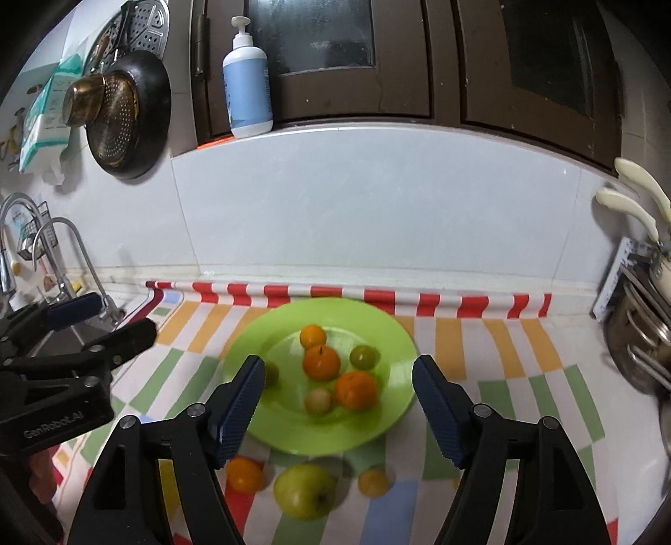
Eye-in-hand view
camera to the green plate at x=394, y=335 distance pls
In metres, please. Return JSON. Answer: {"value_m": 0.300}
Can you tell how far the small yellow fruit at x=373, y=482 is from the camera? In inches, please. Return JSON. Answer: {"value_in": 6.3}
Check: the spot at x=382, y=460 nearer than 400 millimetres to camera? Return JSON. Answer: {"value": true}
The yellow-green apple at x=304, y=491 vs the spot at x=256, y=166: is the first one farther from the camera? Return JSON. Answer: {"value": false}
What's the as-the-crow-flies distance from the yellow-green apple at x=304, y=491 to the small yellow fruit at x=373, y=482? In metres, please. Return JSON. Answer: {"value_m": 0.056}
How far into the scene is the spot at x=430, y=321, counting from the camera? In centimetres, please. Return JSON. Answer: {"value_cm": 33.8}
